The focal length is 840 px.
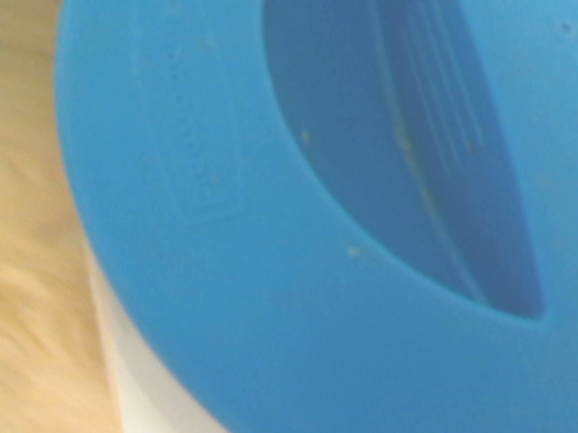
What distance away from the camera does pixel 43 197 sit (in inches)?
16.70

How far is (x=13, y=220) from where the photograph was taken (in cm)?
41.7

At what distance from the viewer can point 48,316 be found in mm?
400

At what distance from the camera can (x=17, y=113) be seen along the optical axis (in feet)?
1.45
